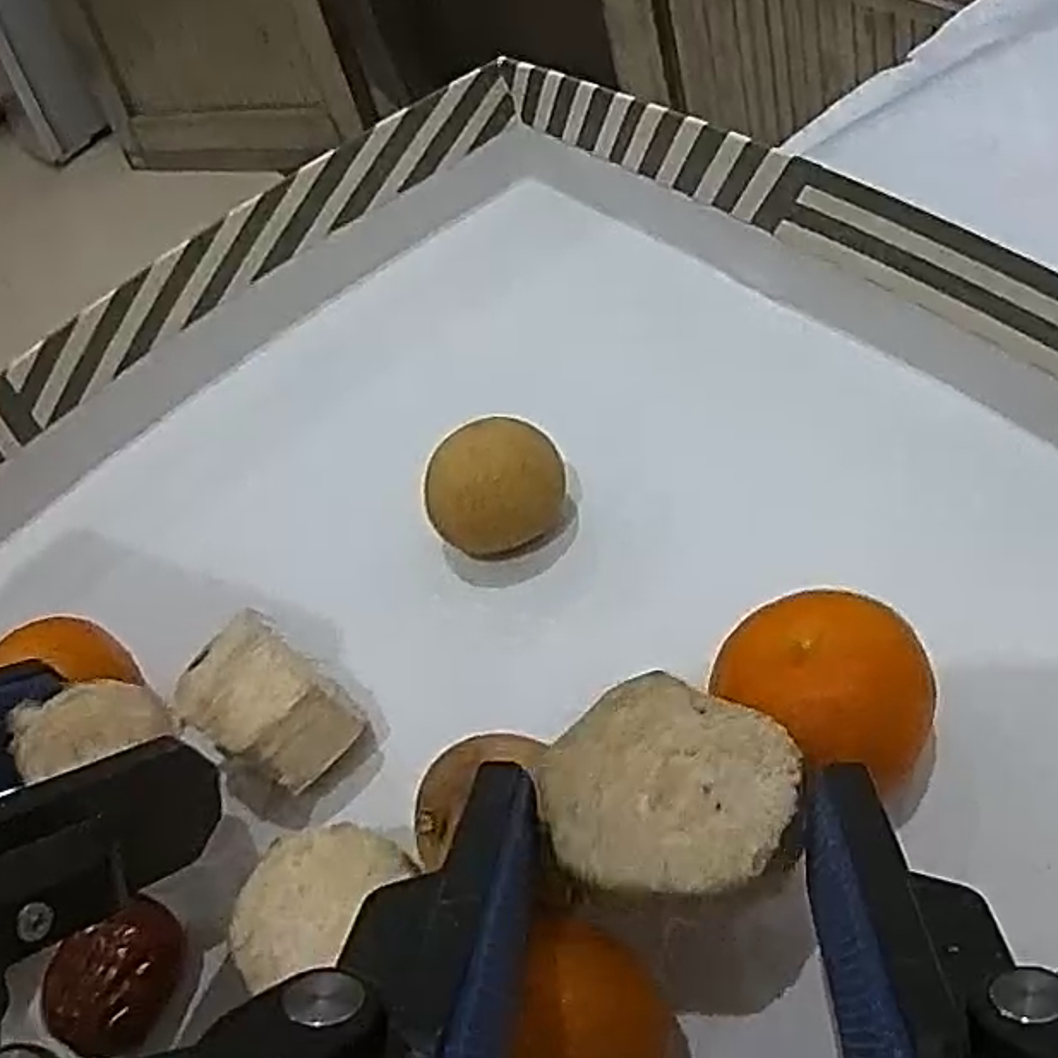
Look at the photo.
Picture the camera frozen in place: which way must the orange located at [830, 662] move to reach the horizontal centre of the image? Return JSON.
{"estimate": "left"}
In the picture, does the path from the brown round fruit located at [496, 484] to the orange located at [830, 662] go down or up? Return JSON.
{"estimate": "down"}
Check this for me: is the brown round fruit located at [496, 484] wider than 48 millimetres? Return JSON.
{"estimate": false}
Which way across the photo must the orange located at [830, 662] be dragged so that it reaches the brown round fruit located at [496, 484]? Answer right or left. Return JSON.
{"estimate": "left"}
